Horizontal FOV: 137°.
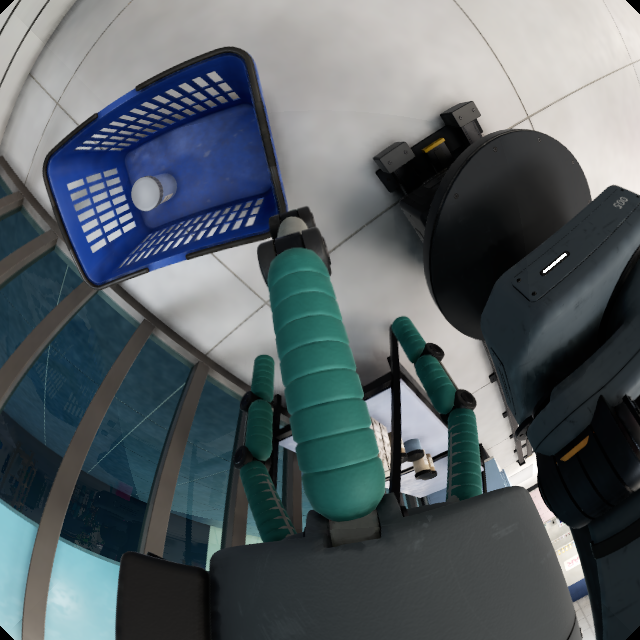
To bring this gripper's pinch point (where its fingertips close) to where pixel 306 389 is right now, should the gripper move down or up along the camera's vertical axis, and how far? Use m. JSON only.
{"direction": "down", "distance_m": 0.017}

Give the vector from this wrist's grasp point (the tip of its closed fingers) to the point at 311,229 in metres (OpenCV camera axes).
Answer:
(-0.004, -0.020, -0.107)

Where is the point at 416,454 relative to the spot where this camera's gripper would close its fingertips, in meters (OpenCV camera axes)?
(0.325, 0.459, 0.609)

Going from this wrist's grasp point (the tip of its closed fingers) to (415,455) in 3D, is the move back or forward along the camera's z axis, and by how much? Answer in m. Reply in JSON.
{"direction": "forward", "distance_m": 0.613}

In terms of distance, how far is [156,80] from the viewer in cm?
21.0

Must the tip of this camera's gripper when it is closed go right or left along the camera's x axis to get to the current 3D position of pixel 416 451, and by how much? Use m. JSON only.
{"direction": "right", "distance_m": 0.324}

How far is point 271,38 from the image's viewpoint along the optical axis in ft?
1.06

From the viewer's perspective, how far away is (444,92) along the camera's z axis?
0.40 m

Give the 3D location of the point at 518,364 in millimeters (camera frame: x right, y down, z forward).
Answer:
(177, 40, 190)

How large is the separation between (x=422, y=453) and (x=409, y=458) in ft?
0.16

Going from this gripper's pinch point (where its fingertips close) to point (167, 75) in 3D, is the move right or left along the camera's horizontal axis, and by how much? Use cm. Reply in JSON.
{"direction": "left", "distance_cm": 21.0}

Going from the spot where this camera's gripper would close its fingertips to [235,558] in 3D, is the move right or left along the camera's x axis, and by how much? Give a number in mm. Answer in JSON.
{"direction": "left", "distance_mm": 19}

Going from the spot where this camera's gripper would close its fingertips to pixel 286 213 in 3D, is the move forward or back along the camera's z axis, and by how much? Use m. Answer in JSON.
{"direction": "back", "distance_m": 0.072}

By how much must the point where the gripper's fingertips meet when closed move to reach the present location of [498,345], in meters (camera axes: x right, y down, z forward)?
(0.170, 0.029, 0.041)

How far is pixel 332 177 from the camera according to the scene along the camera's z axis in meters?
0.53

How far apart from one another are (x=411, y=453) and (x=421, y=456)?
0.05 meters

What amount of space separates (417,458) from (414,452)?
1.97 inches

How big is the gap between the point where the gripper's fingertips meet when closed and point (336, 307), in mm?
117

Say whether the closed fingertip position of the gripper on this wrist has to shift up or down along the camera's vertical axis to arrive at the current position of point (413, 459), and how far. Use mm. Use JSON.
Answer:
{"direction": "down", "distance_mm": 493}

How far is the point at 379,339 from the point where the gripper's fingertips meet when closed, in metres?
0.66
